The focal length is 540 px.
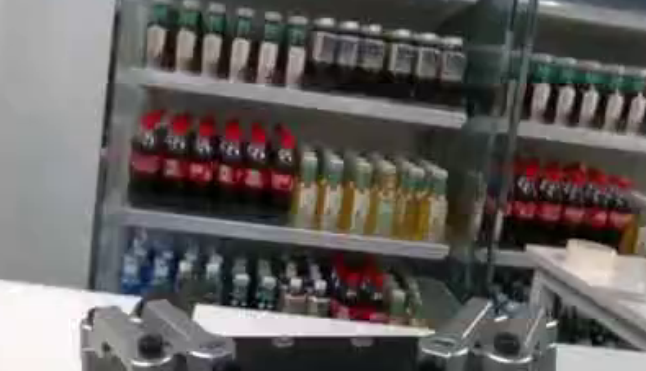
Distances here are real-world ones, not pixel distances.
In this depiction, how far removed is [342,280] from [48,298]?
947 mm

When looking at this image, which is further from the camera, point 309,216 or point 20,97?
point 20,97

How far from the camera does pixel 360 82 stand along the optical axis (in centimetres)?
148.5

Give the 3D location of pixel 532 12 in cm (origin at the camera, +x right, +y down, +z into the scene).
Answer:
(50.8, -42.4, 133.3)

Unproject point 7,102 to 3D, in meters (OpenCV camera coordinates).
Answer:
(-1.125, -0.296, 1.818)

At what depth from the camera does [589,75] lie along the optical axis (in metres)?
1.549

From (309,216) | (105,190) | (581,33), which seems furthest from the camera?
(581,33)

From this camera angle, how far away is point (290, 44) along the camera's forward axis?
4.631 feet

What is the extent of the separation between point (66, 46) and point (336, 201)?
1141 millimetres

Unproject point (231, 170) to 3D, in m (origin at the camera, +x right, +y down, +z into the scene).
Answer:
(-0.240, -0.039, 1.393)

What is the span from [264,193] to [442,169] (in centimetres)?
49.6

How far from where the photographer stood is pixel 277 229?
1.402 meters

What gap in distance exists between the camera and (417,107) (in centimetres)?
148.1

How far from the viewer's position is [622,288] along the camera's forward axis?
1128 millimetres

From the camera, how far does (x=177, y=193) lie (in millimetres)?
1419

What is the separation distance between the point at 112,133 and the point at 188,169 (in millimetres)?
217

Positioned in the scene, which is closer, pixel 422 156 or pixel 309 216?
pixel 309 216

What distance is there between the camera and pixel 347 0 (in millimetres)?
1662

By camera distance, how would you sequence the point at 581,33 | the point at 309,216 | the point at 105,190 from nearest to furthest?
the point at 105,190 < the point at 309,216 < the point at 581,33

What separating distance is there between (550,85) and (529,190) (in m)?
0.297

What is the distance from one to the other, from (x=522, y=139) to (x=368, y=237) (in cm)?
62.8

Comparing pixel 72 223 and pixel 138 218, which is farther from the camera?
pixel 72 223

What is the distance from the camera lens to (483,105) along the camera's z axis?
4.614 feet
